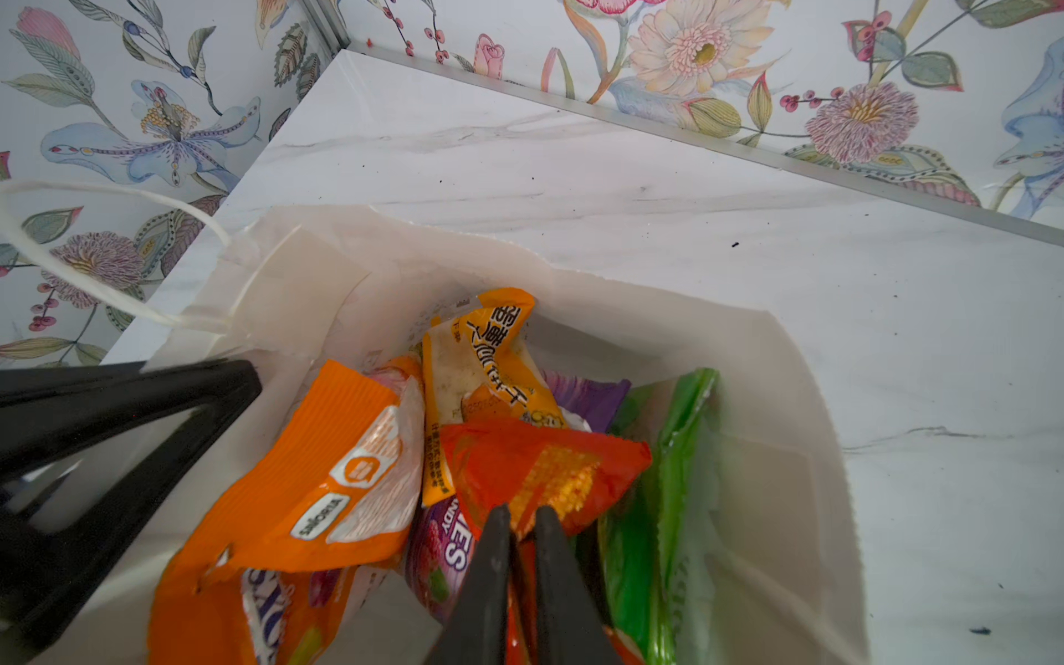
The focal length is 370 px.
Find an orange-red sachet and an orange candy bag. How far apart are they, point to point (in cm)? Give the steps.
Orange-red sachet: at (522, 465), depth ≈ 11.5 cm
Orange candy bag: at (264, 573), depth ≈ 12.3 cm
Difference in the image plane ≈ 9.3 cm
Depth difference = 12.3 - 11.5 = 0.8 cm
Straight-line distance = √(difference in the image plane² + depth difference²) = √(9.3² + 0.8²) = 9.3 cm
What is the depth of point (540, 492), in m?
0.106
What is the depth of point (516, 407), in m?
0.156
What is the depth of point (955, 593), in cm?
28.4
